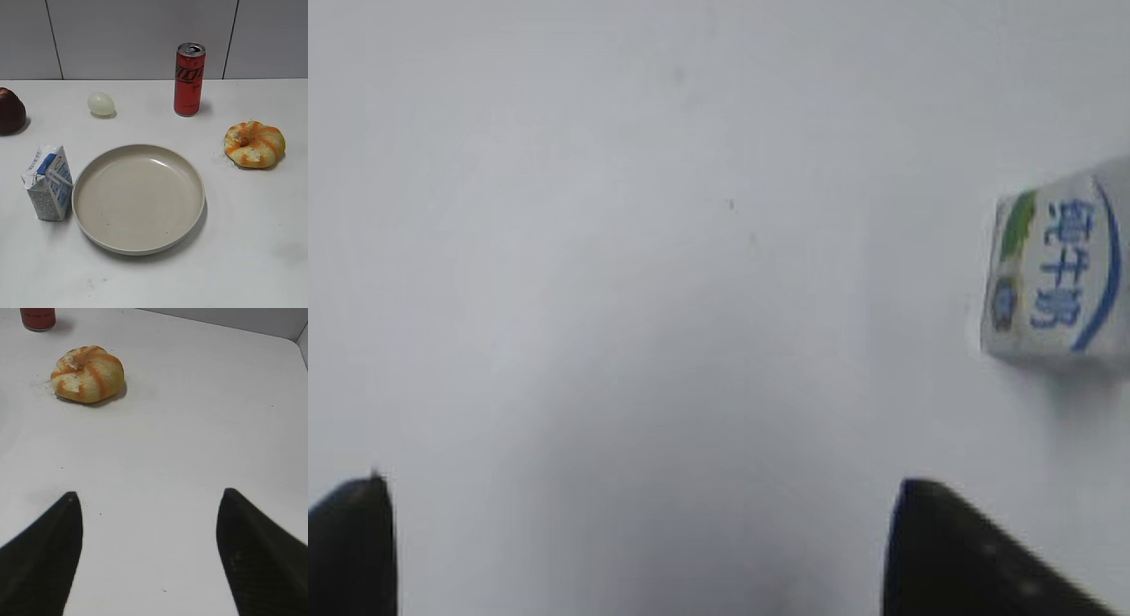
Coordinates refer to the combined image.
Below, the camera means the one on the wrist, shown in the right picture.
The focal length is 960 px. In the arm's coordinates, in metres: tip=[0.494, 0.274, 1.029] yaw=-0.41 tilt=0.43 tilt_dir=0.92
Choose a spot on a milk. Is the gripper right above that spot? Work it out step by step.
Milk: pixel (1093, 278)
Where the gripper would land: (559, 422)
Error right in the picture ≈ 0.166 m
Error up in the picture ≈ 0.052 m
Picture right, in the arm's axes = (cos(yaw), sin(yaw)) = (cos(-0.41), sin(-0.41)) = (0.917, -0.399)
Picture up, in the arm's axes = (-sin(yaw), cos(yaw)) = (0.399, 0.917)
Move = error right * picture right + error up * picture up = 0.166 * (0.917, -0.399) + 0.052 * (0.399, 0.917) = (0.173, -0.019) m
Target = tip + move = (0.494, 0.274) + (0.173, -0.019) = (0.667, 0.255) m
Length of the move = sqrt(0.173^2 + (-0.019)^2) = 0.174 m
Lined up (within 0.02 m)? 0.174 >= 0.02, so no
